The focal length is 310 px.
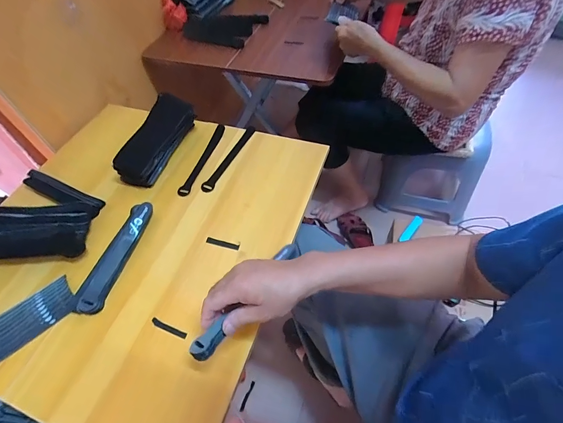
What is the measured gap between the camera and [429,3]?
718mm

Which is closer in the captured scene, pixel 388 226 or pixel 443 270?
pixel 443 270

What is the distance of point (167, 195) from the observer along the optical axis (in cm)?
60.6

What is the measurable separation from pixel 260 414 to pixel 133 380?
464 mm

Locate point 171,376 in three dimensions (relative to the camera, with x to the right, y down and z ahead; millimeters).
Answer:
(-150, 226, 423)

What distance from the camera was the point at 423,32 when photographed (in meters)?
0.691

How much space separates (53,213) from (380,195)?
93.6cm

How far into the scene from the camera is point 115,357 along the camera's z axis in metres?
0.435

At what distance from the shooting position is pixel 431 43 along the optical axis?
2.246 ft

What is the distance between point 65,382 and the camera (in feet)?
1.359

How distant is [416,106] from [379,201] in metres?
0.416

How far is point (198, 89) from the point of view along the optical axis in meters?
0.969

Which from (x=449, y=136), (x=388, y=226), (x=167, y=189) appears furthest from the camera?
(x=388, y=226)

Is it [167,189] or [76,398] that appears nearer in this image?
[76,398]

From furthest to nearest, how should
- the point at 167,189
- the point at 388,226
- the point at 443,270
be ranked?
the point at 388,226 → the point at 167,189 → the point at 443,270

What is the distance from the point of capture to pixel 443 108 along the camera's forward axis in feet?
1.982

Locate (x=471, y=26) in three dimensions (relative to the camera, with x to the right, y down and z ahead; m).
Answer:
(0.341, -0.332, 0.554)

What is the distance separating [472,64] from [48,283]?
842mm

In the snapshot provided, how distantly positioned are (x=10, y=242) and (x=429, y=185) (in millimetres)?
1064

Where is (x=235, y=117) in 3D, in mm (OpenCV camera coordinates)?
(-161, -329, 1076)

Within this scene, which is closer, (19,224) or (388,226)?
(19,224)

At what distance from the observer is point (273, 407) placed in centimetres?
77.1

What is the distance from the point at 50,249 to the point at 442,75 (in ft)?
2.559
